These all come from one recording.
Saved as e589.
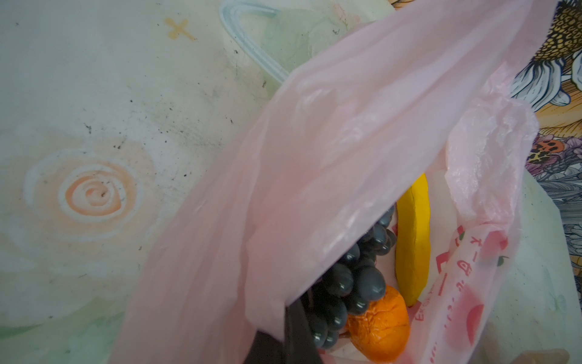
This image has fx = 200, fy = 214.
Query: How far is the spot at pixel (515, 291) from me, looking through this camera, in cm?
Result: The camera is 34.4 centimetres from the spot at pixel (515, 291).
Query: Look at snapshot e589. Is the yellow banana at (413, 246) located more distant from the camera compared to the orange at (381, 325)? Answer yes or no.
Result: yes
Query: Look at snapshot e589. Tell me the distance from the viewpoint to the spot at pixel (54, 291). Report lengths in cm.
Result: About 10.6 centimetres from the camera.
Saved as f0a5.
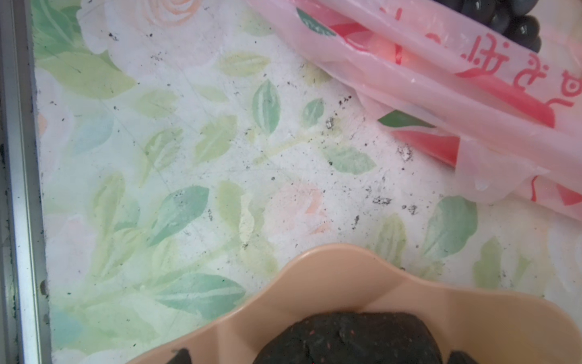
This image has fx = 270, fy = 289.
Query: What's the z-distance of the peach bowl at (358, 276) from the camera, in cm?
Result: It's about 11.1 centimetres away.
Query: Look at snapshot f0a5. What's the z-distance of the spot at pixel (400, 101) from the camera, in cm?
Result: It's about 14.6 centimetres away.
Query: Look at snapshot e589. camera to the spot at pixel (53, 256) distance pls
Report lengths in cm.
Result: Roughly 10.8 centimetres.
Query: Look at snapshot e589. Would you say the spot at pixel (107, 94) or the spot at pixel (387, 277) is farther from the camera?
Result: The spot at pixel (387, 277) is more distant.
